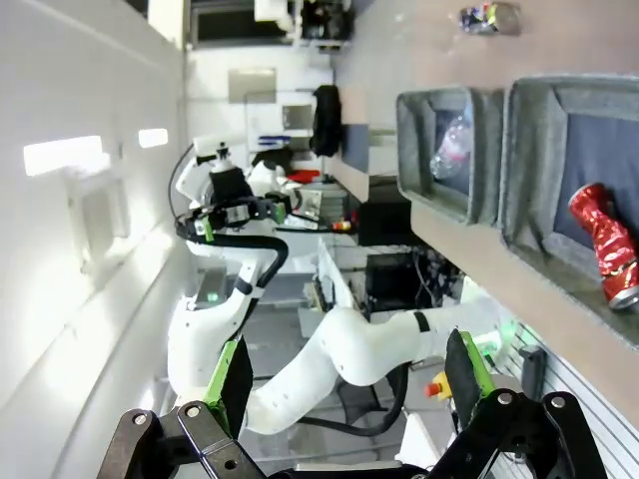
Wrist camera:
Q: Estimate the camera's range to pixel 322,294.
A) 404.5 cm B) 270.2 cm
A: B
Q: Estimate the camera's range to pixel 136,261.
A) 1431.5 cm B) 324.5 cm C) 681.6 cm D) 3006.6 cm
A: B
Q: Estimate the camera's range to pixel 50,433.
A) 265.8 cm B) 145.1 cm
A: B
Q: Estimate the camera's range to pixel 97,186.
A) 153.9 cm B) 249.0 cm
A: B
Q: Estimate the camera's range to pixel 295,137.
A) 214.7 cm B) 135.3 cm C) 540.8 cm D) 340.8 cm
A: C
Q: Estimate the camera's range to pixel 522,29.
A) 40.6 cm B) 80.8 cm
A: A
